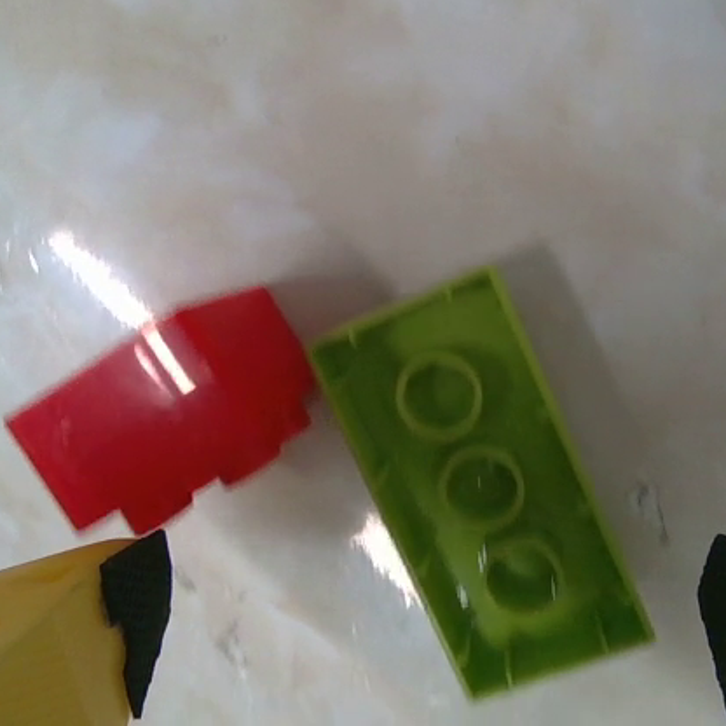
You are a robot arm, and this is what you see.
[request] To bring the red lego near x=192, y=404 toward the lime green brick near x=433, y=384, should the gripper drag it leftward in the image?
(A) yes (B) no
[reply] B
[request] Viewed from the camera, which direction does the lime green brick near x=433, y=384 move if it trades places with the red lego near x=192, y=404: right or left?
(A) left (B) right
[reply] A
